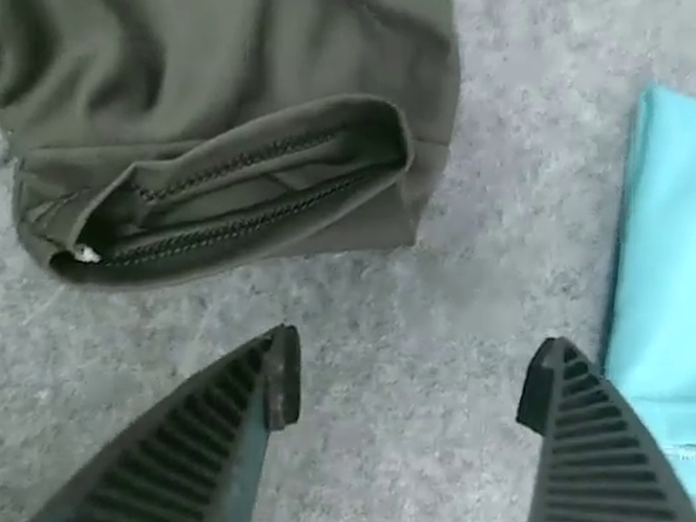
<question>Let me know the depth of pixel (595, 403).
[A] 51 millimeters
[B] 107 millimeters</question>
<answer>[B] 107 millimeters</answer>
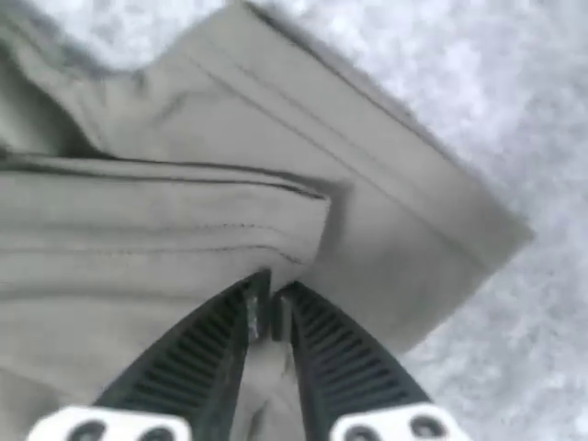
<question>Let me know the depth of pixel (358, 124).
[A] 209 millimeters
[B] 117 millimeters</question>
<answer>[B] 117 millimeters</answer>
